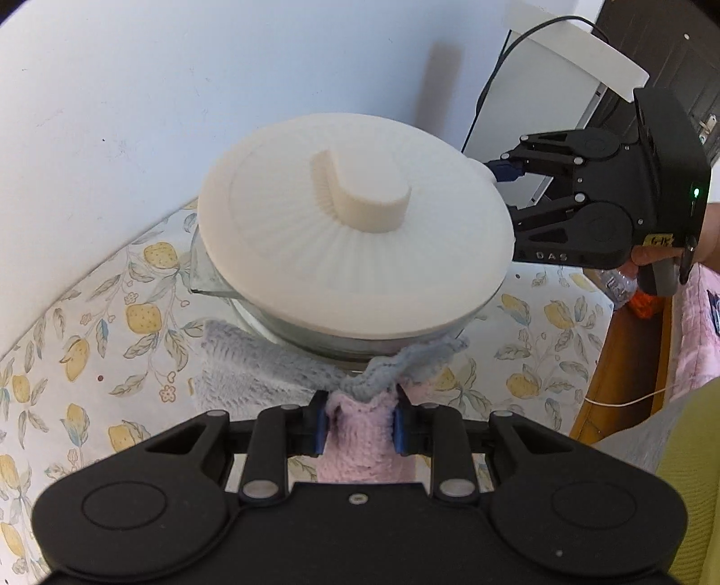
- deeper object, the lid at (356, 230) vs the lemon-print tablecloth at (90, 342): The lemon-print tablecloth.
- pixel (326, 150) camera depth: 16.2 cm.
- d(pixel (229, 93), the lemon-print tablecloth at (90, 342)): 31.1 cm.
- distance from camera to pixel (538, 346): 33.6 cm.
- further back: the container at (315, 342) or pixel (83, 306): Pixel (83, 306).
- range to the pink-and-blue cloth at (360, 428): 11.7 cm.
